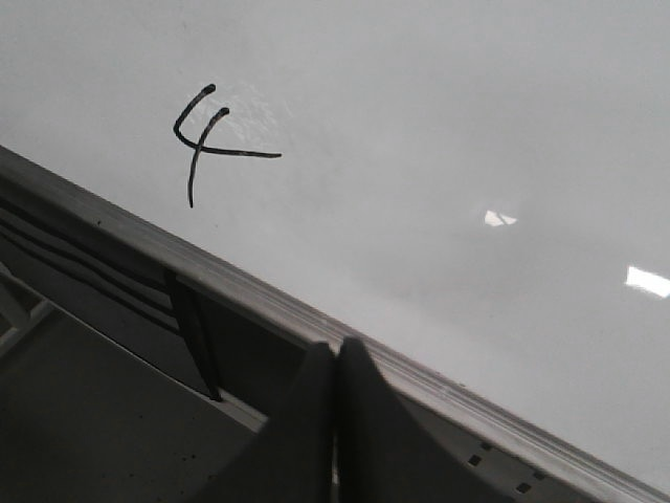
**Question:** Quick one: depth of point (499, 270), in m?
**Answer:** 0.25 m

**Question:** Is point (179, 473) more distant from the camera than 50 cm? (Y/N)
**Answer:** Y

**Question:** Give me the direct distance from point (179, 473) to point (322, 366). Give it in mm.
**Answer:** 1058 mm

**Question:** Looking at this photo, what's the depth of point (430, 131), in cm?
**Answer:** 26 cm

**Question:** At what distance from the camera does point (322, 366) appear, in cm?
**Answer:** 10 cm

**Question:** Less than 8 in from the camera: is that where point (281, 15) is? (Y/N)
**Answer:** N

